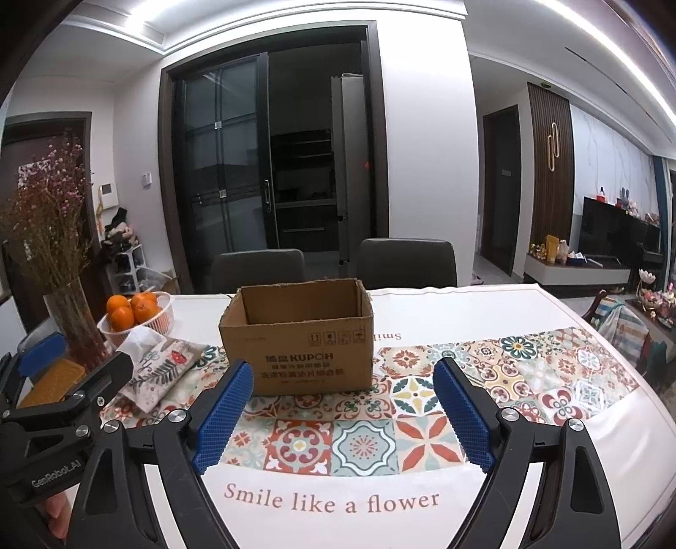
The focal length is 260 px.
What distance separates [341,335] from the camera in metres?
0.361

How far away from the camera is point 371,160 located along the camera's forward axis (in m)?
1.461

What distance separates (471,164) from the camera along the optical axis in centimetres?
131.3

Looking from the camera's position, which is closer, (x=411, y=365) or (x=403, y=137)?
(x=411, y=365)

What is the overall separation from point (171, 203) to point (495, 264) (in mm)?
3615

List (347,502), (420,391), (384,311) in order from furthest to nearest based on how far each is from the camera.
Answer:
(384,311), (420,391), (347,502)

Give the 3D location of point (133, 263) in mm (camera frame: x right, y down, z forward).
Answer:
(-1544, -205, 1468)

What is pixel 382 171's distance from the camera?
1368 millimetres

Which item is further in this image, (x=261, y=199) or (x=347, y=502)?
(x=261, y=199)

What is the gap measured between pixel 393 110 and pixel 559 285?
225.1 centimetres

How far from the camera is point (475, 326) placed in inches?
22.40

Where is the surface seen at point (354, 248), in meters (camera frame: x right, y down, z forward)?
(0.088, -0.298, 1.812)

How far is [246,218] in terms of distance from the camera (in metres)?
1.617

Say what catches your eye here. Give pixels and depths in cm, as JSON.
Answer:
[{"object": "open cardboard box", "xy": [298, 338], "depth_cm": 35.8}, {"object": "worktop", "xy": [465, 313], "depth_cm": 63.1}]

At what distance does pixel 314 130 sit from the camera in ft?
9.606

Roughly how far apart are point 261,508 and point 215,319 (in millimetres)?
539

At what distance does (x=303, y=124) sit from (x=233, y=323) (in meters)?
3.353

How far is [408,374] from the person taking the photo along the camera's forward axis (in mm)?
446
